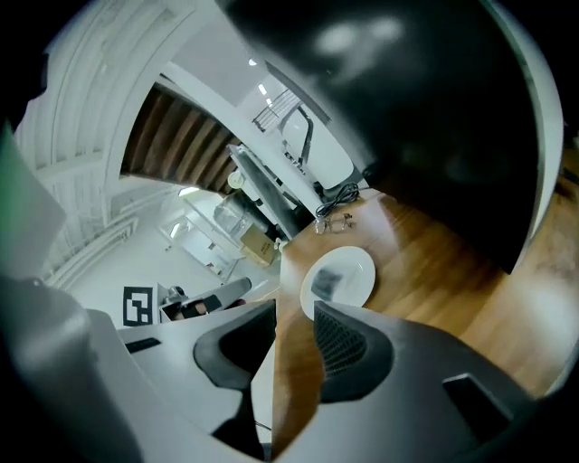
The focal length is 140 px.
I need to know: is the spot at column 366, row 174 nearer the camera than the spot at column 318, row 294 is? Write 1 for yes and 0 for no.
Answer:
0
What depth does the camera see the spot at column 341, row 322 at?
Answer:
Its depth is about 67 mm.
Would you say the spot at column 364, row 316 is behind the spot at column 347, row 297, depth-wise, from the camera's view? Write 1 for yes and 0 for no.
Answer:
0
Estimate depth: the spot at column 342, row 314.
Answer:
The depth is 75 mm.
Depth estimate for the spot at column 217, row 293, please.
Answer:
Estimated at 177 mm.
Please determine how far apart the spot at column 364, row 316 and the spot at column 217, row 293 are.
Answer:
Just about 189 mm.
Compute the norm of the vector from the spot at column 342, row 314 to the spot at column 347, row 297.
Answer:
They're about 154 mm apart.
